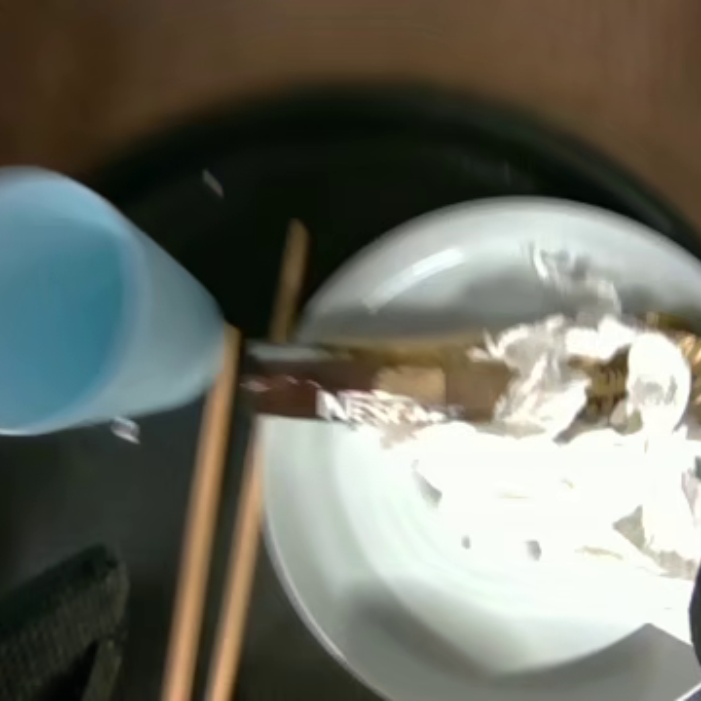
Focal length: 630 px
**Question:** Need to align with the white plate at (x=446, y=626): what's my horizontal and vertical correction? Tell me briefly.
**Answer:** Approximately 15 mm right and 124 mm down.

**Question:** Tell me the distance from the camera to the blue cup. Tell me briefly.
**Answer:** 244 mm from the camera.

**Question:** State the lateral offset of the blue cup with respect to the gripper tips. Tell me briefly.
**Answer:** From here, 136 mm left.

